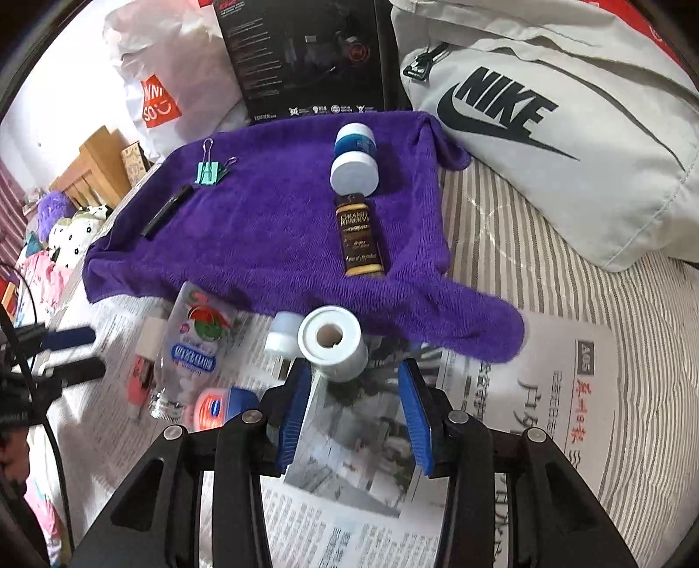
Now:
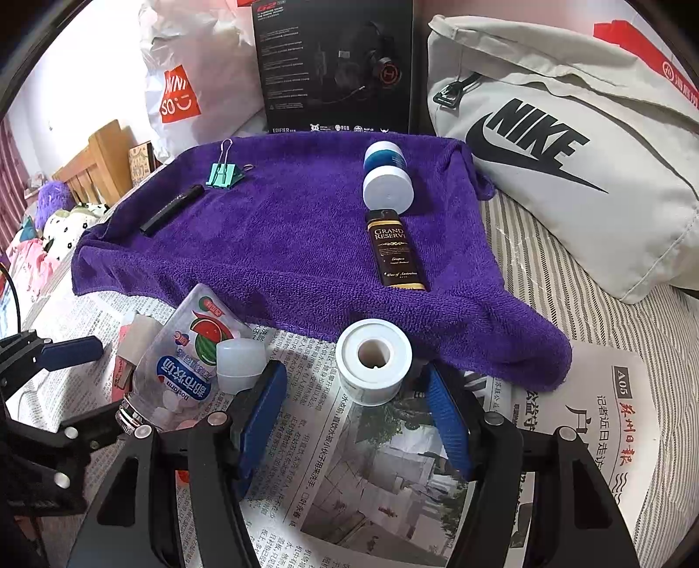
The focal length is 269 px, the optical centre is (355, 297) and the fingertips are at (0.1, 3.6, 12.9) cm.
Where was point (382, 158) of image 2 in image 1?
[348, 144]
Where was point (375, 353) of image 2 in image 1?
[332, 333]
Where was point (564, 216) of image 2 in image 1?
[535, 185]
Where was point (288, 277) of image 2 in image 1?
[258, 274]
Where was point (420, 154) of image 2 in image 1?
[392, 130]
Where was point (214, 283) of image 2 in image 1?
[203, 283]
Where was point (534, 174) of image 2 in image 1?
[504, 142]
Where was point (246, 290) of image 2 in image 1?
[227, 287]
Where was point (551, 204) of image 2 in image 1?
[522, 172]
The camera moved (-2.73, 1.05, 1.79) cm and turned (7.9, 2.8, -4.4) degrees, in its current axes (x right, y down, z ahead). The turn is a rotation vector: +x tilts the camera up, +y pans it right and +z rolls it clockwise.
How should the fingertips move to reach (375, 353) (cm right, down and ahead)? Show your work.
Same point in image 1: (332, 333)
Lens distortion: small
With the camera's turn undone = (332, 333) rotated by (-7.9, -2.8, 4.4) degrees = (314, 370)
Parallax in x = 314 - 375 = -61 px
Pixels from centre = 314 - 355 = -41 px
Depth = (focal length * move right - pixels from centre * move ahead) / parallax = (269 * (-2.73) - (-41) * 1.79) / (-61) = (-734.37 - (-73.39)) / (-61) = -660.98 / (-61) = 10.8 cm
Right of the camera = (x - centre x) * depth / focal length = (375 - 355) * 10.8 / 269 = 0.8 cm
Down from the camera = (y - centre y) * depth / focal length = (353 - 297) * 10.8 / 269 = 2.2 cm
Offset = (right, down, depth) - fingertips = (0.8, 2.2, 10.8) - (0.1, 3.6, 12.9) = (0.7, -1.4, -2.1) cm
Is that point where the fingertips would close? no
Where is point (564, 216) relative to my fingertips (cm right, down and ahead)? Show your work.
Same point in image 1: (535, 185)
Lens distortion: too large to triangulate
Depth ~ 15.8 cm
Right of the camera ~ 16.5 cm
Down from the camera ~ -6.4 cm
Offset = (right, down, depth) - fingertips = (16.5, -6.4, 15.8) - (0.1, 3.6, 12.9) = (16.4, -10.0, 2.9) cm
Is that point where the fingertips would close? no
